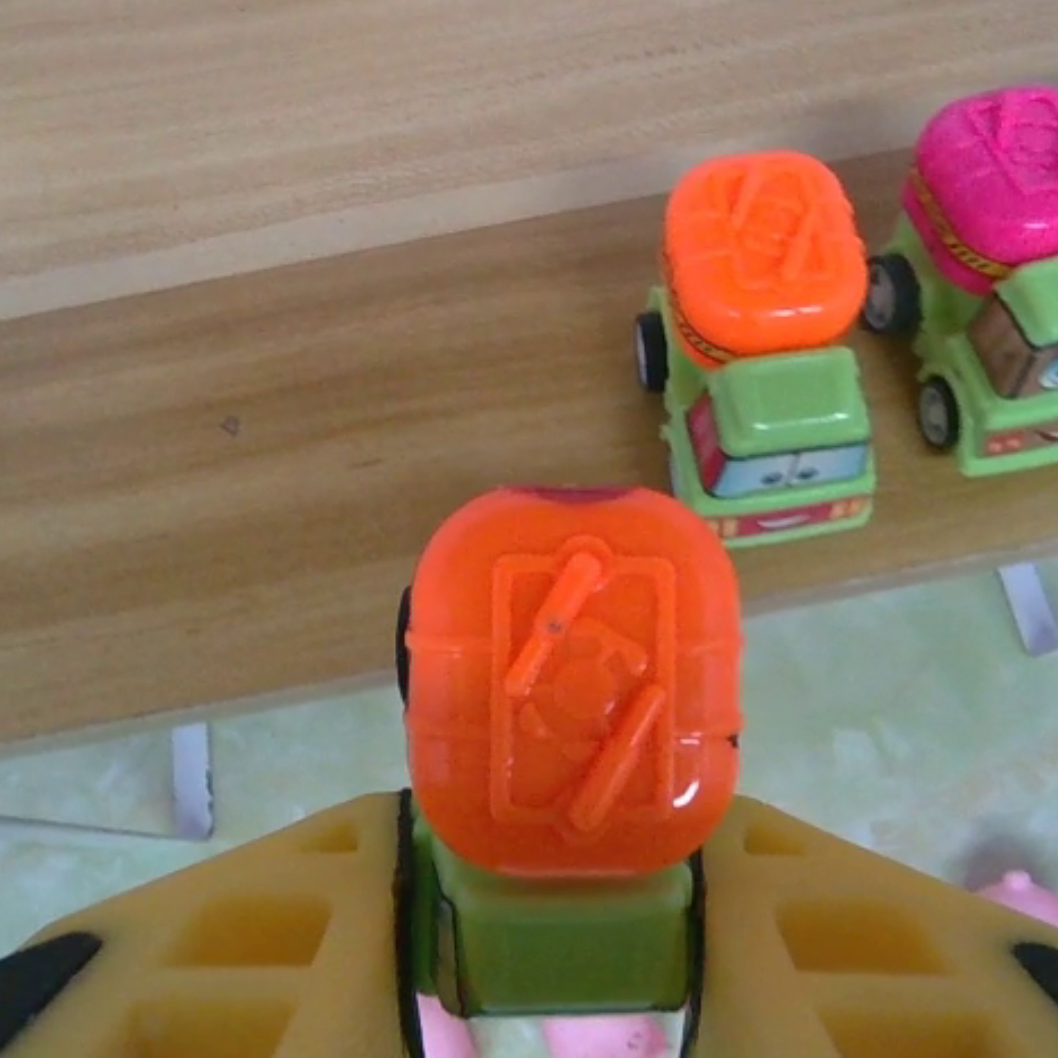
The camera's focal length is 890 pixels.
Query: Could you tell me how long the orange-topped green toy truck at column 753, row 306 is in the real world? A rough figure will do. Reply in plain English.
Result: The overall length of the orange-topped green toy truck at column 753, row 306 works out to 6 centimeters.
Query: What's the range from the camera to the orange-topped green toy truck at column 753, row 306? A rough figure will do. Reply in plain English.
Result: In this image, the depth of the orange-topped green toy truck at column 753, row 306 is roughly 12 centimeters.
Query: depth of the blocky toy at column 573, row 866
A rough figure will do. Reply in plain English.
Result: From the lens, the blocky toy at column 573, row 866 is about 6 centimeters away.
